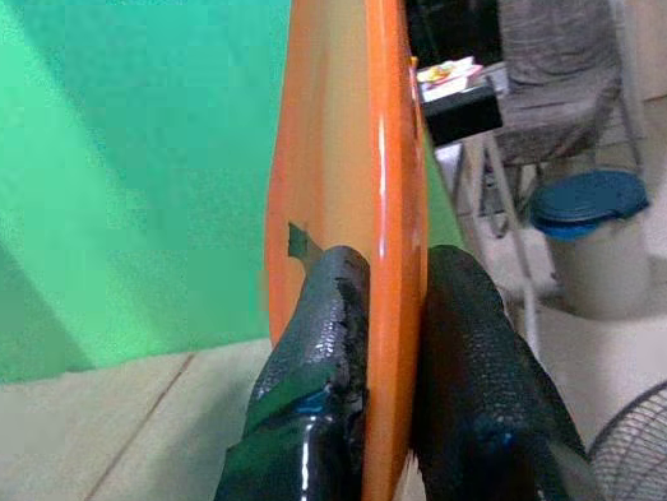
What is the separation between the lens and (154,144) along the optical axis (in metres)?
0.37

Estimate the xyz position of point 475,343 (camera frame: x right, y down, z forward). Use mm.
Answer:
(17, 11, 64)

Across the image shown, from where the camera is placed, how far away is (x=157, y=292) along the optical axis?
44.2 centimetres

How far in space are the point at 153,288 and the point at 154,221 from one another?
6.8 centimetres

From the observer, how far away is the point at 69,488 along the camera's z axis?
0.35m

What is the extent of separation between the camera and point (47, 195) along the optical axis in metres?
0.43

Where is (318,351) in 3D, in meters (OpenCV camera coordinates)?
(-0.002, 0.012, 0.064)

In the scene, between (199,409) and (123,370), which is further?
(123,370)

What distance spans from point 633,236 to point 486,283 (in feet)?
3.83

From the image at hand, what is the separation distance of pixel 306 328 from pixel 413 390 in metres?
0.02

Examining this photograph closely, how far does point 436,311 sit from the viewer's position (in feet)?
0.24

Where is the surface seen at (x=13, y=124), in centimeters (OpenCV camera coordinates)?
(-24.7, -9.8, 40.0)

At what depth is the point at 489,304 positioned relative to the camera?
2.84 inches

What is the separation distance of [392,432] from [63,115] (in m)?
0.40

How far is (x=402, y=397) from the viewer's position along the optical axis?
65 mm

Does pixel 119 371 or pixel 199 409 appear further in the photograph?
pixel 119 371

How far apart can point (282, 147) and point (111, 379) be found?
0.35m

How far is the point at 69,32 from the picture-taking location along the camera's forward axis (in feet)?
1.13

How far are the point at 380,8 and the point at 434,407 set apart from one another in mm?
51

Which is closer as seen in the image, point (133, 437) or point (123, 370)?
point (133, 437)

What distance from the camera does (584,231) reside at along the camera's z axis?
105.4cm
